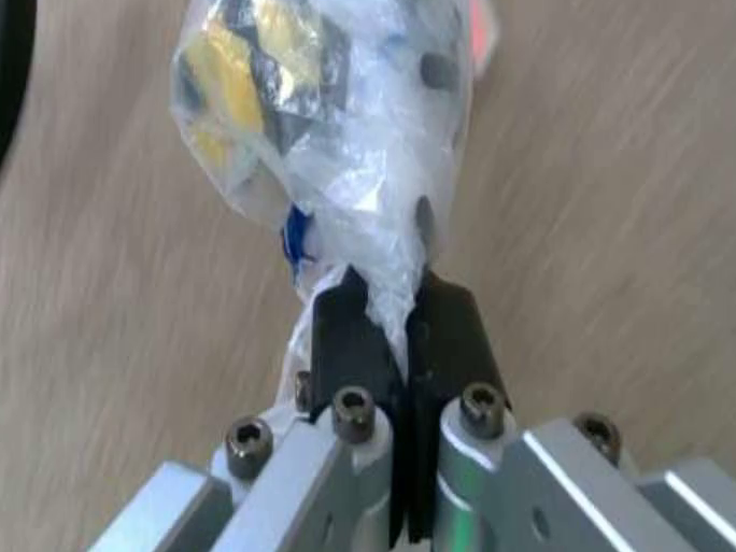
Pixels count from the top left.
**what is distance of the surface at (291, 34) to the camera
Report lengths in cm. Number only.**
11.8

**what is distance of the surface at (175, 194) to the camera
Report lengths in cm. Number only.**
34.7

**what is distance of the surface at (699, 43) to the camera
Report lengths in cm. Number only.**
28.7

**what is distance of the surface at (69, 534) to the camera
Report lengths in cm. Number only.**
31.2

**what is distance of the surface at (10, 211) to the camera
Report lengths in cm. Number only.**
37.9

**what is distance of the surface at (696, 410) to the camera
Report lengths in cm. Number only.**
25.2

